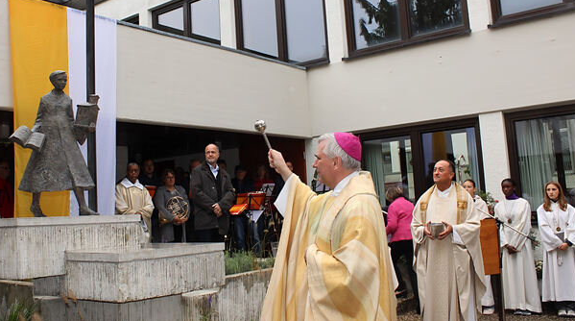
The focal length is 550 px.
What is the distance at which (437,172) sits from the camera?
6.42m

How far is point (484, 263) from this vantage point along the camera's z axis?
679 cm

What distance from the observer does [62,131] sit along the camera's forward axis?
596cm

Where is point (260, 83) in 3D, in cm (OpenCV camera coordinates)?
(-56, -162, 1145)

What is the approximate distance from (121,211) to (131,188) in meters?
0.39

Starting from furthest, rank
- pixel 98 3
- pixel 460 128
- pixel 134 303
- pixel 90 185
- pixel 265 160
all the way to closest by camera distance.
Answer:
pixel 98 3, pixel 265 160, pixel 460 128, pixel 90 185, pixel 134 303

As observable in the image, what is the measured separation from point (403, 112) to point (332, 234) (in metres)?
8.44

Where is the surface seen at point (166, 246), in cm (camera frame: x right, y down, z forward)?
(-117, 83, 529)

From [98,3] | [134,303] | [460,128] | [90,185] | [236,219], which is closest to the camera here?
[134,303]

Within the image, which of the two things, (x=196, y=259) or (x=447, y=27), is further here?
(x=447, y=27)

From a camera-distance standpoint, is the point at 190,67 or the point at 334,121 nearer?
the point at 190,67

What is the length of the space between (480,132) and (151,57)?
6.26 meters

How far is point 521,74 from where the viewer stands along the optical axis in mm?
9987

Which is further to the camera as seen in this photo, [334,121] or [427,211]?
[334,121]

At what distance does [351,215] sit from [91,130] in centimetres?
400

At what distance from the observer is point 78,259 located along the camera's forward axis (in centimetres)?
490

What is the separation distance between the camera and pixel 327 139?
337 cm

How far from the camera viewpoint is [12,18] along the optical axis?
787 cm

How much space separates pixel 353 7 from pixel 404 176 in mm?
3966

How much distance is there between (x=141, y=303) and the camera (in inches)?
176

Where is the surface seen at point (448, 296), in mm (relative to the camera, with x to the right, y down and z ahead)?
(1773, 1494, 6039)

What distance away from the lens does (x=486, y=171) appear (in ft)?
34.0

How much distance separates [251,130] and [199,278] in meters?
6.32
